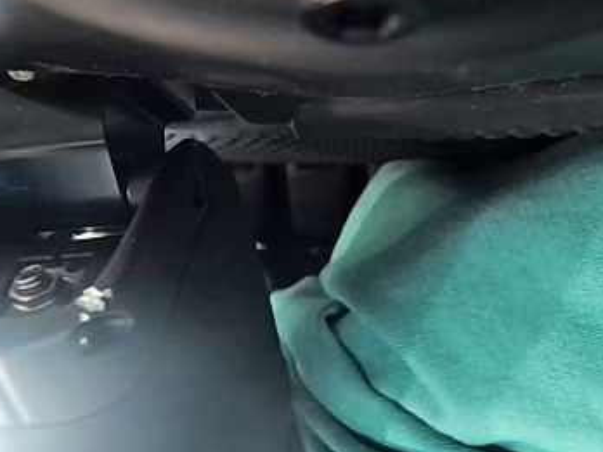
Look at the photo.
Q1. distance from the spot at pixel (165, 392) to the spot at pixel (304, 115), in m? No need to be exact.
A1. 0.04 meters

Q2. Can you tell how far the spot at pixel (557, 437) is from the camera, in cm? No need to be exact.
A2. 8 centimeters

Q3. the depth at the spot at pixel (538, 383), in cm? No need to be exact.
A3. 8 centimeters

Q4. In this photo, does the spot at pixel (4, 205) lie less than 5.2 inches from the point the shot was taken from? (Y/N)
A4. Y

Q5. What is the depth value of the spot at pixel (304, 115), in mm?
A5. 72 millimeters

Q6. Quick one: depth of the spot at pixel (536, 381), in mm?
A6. 81 millimeters

